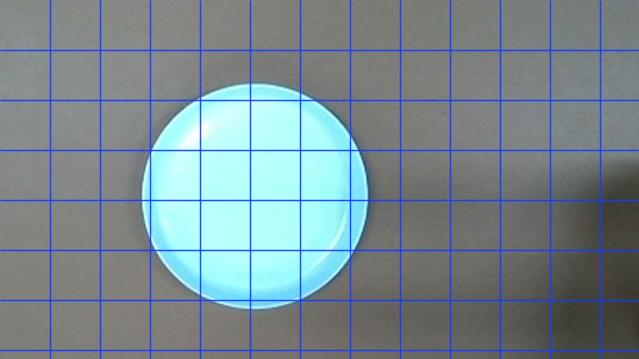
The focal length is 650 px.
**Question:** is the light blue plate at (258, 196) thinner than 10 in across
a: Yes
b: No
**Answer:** a

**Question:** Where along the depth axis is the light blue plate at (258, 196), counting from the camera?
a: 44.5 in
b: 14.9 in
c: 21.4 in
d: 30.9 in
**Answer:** c

